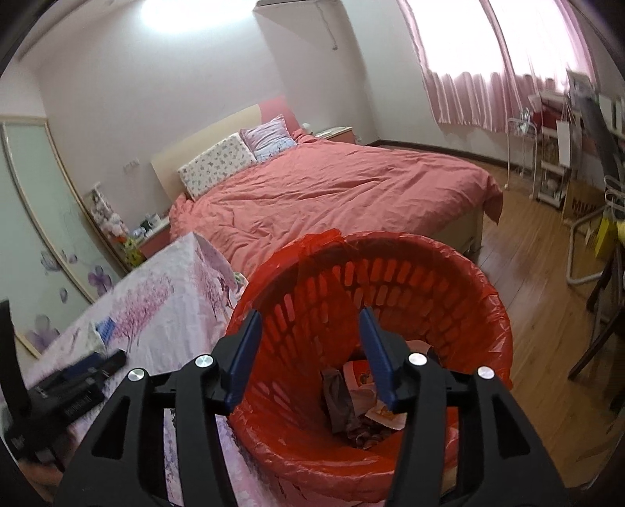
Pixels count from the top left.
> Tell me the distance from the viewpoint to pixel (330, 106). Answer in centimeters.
Somewhere near 234.7 centimeters.
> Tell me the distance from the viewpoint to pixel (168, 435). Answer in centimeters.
Somewhere near 13.9 centimeters.
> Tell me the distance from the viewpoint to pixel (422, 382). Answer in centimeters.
Somewhere near 6.2 centimeters.
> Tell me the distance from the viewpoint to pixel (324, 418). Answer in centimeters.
Somewhere near 30.4 centimeters.
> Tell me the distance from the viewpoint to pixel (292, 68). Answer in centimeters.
Somewhere near 197.0 centimeters.
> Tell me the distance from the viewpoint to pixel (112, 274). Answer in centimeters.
Somewhere near 167.8 centimeters.
